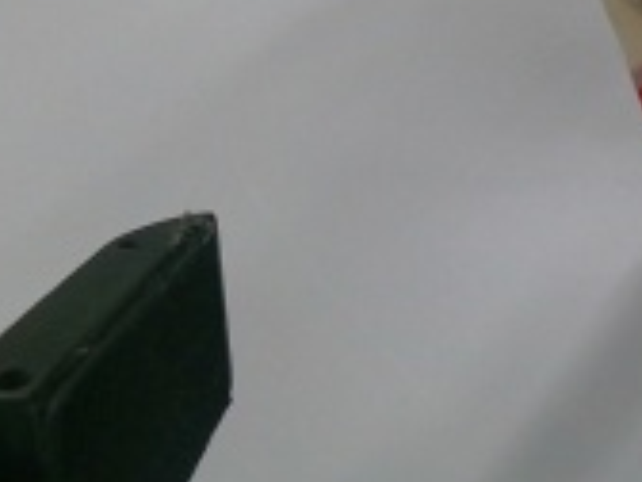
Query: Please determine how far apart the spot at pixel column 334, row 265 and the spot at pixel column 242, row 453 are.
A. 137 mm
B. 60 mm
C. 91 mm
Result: B
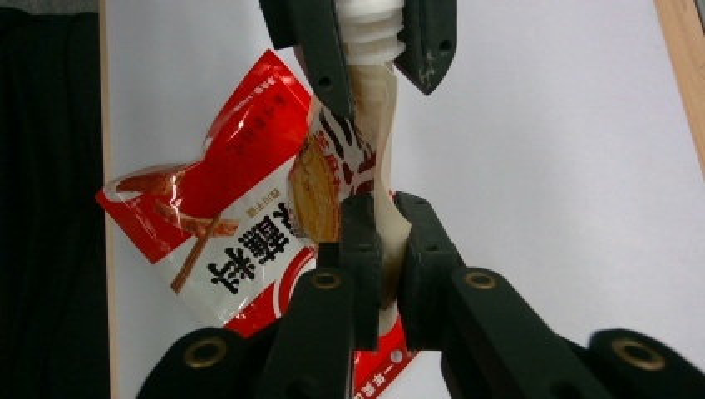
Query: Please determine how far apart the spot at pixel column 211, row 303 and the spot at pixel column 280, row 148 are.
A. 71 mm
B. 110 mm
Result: B
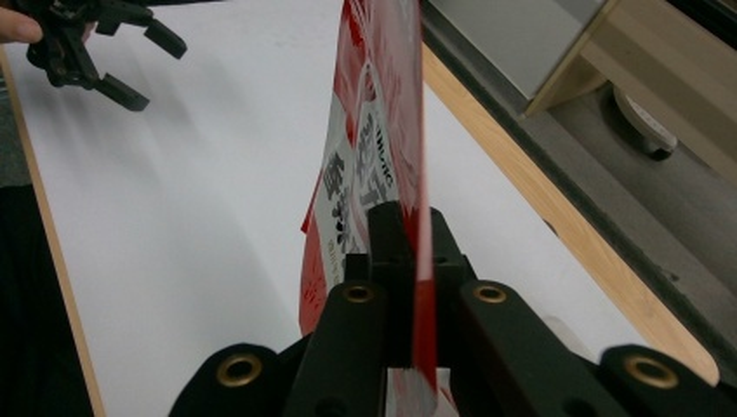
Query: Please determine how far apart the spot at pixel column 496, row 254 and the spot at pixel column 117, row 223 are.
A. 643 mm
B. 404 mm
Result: B
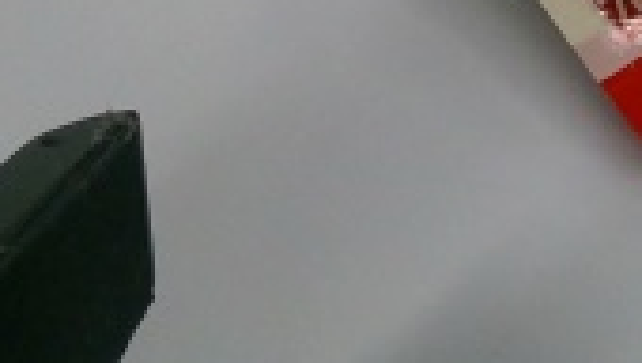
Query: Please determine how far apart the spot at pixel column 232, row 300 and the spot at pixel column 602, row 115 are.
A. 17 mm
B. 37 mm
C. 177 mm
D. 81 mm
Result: D
